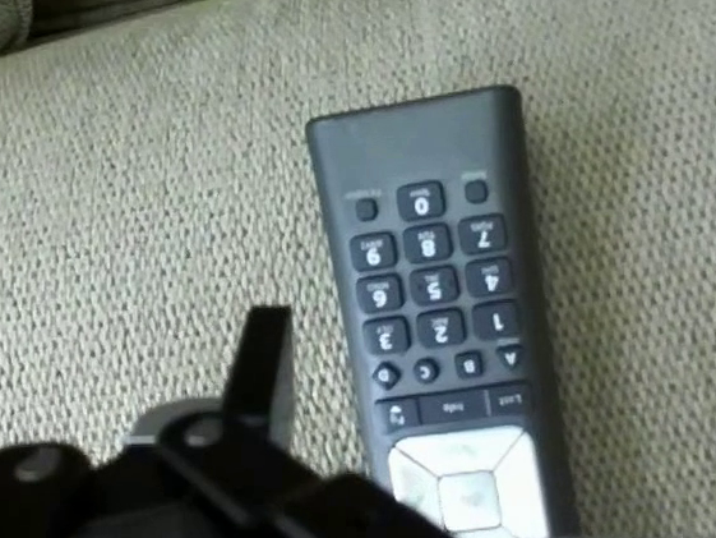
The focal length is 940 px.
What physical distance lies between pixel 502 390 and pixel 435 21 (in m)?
0.121

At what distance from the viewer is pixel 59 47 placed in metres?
0.346

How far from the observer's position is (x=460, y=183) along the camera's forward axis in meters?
0.211

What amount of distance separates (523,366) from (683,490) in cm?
5.7

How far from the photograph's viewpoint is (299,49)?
28.4 centimetres

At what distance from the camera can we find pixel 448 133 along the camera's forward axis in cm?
21.1

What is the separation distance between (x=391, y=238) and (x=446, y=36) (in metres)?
0.086

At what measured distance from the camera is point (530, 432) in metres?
0.212

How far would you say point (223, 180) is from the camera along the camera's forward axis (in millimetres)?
262

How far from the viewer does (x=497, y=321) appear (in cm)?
21.1

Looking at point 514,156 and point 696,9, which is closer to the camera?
point 514,156

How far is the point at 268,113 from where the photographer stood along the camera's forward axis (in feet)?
0.887

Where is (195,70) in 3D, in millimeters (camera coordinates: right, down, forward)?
(-51, -63, 293)

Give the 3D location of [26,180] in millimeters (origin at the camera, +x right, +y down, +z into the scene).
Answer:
(-100, -27, 283)

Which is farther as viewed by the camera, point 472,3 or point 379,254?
point 472,3

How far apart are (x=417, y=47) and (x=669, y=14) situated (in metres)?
0.071

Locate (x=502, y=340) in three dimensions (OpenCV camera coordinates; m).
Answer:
(0.033, 0.016, 0.212)

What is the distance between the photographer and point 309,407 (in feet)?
0.795

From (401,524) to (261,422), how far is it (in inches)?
1.48

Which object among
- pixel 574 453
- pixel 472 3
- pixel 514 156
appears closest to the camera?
pixel 514 156

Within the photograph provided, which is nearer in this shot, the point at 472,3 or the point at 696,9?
the point at 696,9

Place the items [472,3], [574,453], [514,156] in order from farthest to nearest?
[472,3] > [574,453] > [514,156]

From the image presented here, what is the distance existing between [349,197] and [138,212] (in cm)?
7.8
